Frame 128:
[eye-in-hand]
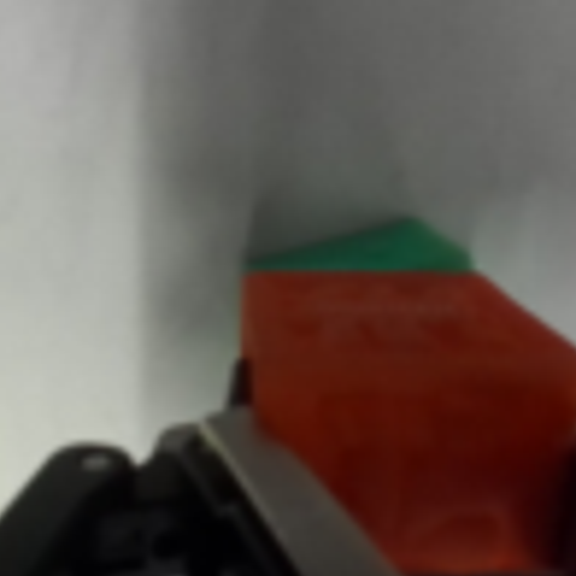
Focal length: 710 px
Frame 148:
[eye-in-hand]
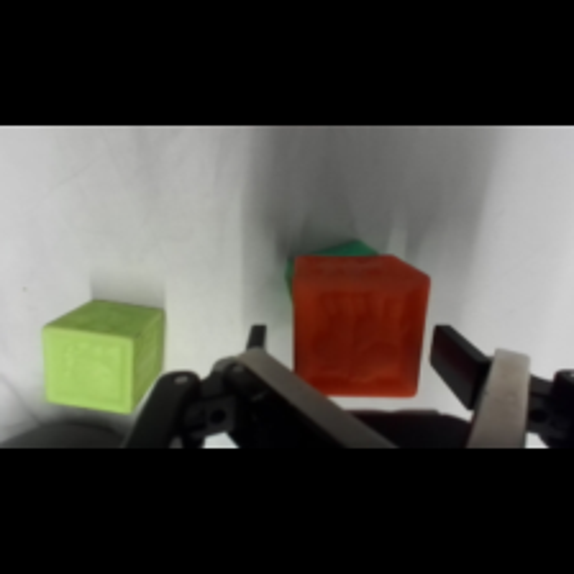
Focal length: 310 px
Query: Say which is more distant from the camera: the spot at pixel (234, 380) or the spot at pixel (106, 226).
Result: the spot at pixel (106, 226)
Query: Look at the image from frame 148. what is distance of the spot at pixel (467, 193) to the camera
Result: 0.209 m
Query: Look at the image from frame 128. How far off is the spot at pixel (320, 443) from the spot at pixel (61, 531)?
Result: 0.041 m
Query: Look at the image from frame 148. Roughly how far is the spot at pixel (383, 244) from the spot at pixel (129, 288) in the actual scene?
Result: 0.187 m
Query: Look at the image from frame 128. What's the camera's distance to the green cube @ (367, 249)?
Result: 0.205 m
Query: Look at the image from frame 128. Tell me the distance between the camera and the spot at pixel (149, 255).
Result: 0.211 m
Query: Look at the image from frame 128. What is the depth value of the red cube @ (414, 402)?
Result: 0.113 m
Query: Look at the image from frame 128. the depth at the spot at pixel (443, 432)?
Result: 0.114 m
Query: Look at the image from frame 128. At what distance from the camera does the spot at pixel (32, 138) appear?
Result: 0.201 m
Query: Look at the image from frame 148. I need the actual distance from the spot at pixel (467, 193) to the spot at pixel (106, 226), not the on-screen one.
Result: 0.250 m
